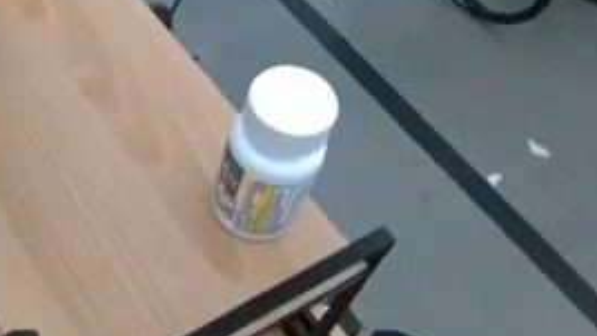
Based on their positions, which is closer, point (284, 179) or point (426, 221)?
point (284, 179)

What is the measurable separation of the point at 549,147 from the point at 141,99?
1.692 metres

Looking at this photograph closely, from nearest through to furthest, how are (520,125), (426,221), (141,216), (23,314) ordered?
(23,314) < (141,216) < (426,221) < (520,125)

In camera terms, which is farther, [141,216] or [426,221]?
[426,221]

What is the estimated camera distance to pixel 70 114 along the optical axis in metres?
0.436

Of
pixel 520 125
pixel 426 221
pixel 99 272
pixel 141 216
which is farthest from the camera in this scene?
pixel 520 125

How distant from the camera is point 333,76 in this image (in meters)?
1.960

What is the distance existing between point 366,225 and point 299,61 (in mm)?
513

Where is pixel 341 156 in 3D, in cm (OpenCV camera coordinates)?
(9.4, -2.4, 180.5)

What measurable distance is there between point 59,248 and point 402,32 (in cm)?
184.1

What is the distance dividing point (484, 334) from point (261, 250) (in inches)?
51.19

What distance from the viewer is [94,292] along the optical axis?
0.371 m

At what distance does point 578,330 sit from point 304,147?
4.909 ft

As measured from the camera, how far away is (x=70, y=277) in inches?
14.64

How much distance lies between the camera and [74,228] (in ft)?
1.280

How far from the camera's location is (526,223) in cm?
182.5

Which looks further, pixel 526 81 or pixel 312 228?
pixel 526 81

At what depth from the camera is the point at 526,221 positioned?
72.03 inches

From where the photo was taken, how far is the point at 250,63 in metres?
1.924

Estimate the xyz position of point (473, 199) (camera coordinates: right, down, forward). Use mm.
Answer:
(398, 79, 1830)

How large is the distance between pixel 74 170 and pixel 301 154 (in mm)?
141

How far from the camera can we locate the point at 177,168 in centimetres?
43.3

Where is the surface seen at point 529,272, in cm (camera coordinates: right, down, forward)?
(50.1, 23.9, 174.1)
